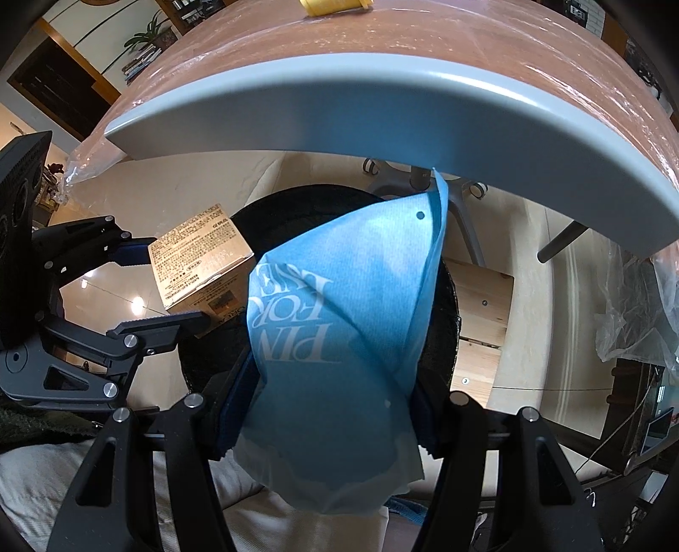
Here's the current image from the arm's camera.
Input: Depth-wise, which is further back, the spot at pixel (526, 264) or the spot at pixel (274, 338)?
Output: The spot at pixel (526, 264).
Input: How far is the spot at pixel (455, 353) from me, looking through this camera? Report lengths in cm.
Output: 15.2 cm.
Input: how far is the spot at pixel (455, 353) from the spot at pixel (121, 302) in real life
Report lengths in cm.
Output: 150.9 cm.
